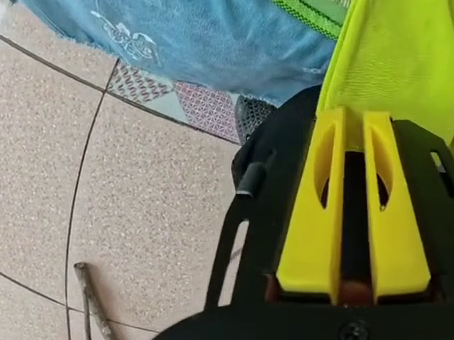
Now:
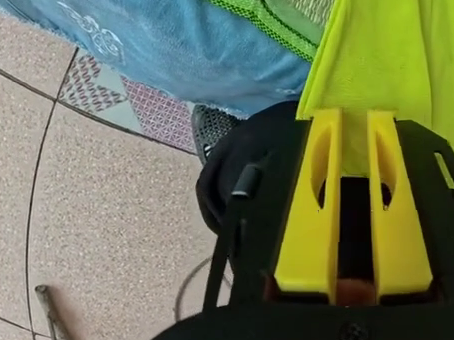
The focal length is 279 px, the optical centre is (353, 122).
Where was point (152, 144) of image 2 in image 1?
[197, 133]
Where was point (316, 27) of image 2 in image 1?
[335, 5]
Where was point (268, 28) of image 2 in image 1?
[287, 6]
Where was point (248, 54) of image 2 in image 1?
[272, 32]
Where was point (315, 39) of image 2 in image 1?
[336, 17]
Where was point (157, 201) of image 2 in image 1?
[199, 187]
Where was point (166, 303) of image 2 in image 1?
[202, 286]
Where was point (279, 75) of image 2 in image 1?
[303, 53]
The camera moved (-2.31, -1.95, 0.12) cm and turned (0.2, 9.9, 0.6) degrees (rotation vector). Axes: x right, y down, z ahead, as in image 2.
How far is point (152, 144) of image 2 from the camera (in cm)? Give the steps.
In image 1: (197, 133)
Lens distortion: too large to triangulate
Depth by eye ≈ 61.1 cm
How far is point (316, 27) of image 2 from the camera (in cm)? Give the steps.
In image 1: (335, 5)
Lens distortion: too large to triangulate
Depth by eye ≈ 20.0 cm
